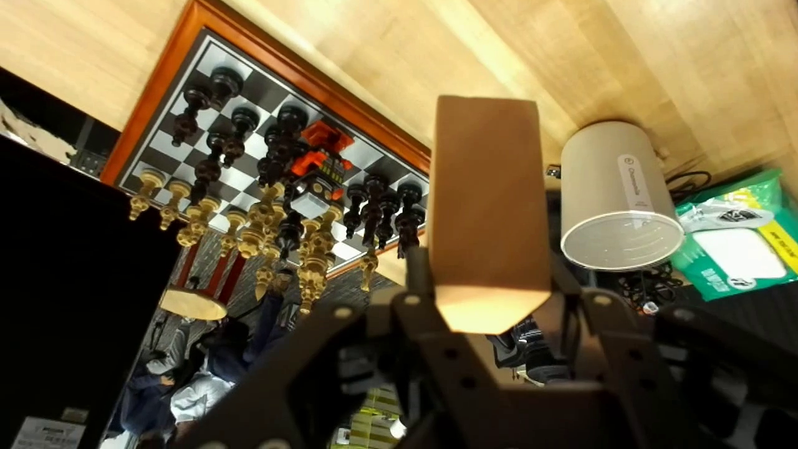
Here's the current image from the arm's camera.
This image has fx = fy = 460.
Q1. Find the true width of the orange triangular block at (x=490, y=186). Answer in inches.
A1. 1.6 in

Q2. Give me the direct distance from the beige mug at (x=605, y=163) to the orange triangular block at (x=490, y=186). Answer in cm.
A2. 31.2 cm

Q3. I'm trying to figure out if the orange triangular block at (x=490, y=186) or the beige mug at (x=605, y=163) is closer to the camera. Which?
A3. The orange triangular block

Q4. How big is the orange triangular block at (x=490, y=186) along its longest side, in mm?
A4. 87 mm

